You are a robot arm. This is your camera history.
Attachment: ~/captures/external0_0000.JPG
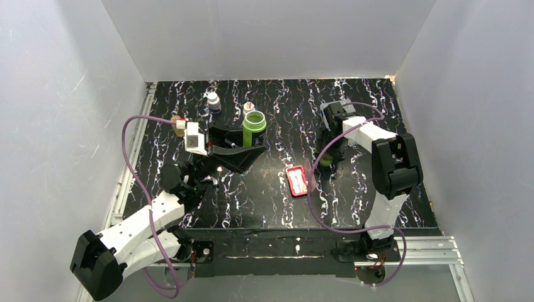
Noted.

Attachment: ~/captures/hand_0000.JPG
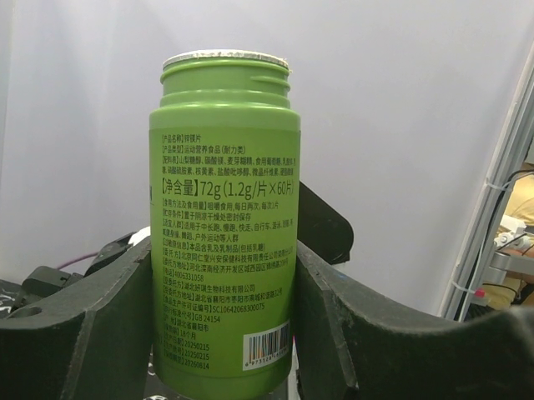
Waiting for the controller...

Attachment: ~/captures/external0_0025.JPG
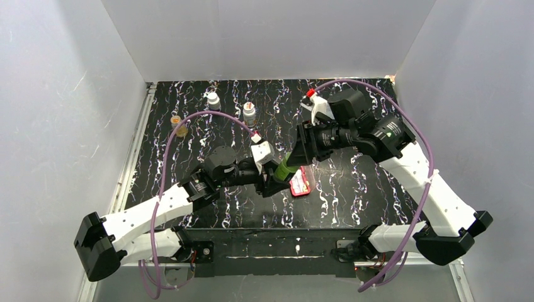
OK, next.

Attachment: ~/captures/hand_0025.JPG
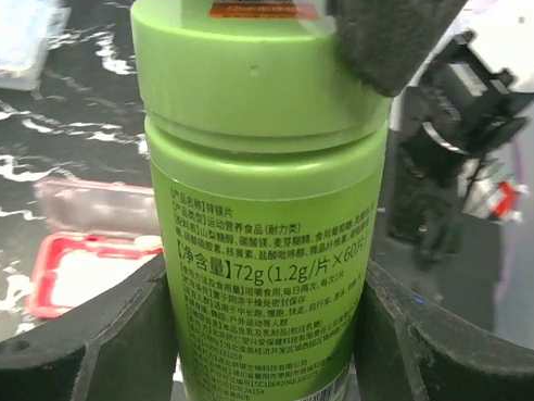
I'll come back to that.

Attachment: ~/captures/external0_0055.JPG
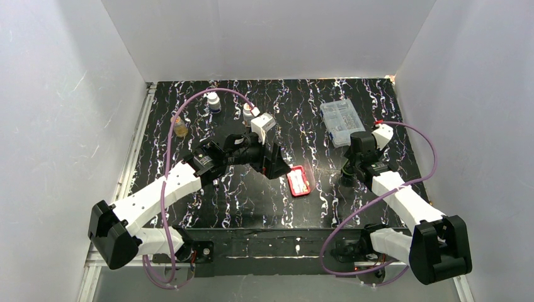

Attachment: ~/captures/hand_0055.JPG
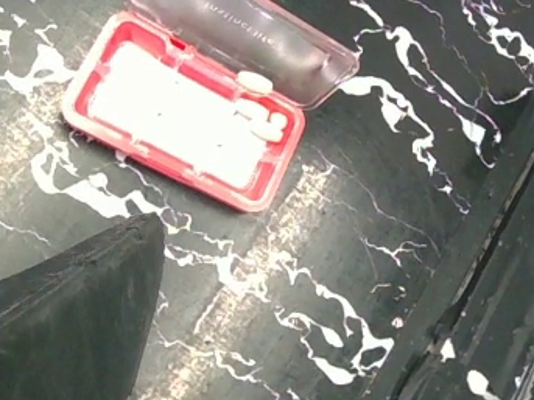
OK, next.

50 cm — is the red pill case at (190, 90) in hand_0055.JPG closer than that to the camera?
yes
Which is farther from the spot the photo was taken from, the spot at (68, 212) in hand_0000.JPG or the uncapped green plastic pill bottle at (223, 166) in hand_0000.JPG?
Comparing how far the spot at (68, 212) in hand_0000.JPG and the uncapped green plastic pill bottle at (223, 166) in hand_0000.JPG are from the camera, the farther is the spot at (68, 212) in hand_0000.JPG.
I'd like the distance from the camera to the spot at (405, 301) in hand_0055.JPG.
The z-distance from the camera to the spot at (405, 301) in hand_0055.JPG is 40 cm.
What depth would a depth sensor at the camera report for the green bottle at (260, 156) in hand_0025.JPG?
From where the picture was taken, the green bottle at (260, 156) in hand_0025.JPG is about 8 cm away.
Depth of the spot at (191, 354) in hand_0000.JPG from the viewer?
In camera coordinates, the spot at (191, 354) in hand_0000.JPG has a depth of 10 cm.
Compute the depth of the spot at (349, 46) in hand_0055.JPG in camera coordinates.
The range from the camera to the spot at (349, 46) in hand_0055.JPG is 41 cm.
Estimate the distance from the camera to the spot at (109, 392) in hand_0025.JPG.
Along the camera's viewing axis, the spot at (109, 392) in hand_0025.JPG is 8 cm out.
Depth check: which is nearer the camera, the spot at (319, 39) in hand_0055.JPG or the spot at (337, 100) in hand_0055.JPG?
Checking the spot at (319, 39) in hand_0055.JPG against the spot at (337, 100) in hand_0055.JPG, the one with less depth is the spot at (319, 39) in hand_0055.JPG.
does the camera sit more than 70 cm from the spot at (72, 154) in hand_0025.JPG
no
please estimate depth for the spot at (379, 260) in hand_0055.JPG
Looking through the camera, the spot at (379, 260) in hand_0055.JPG is about 40 cm away.
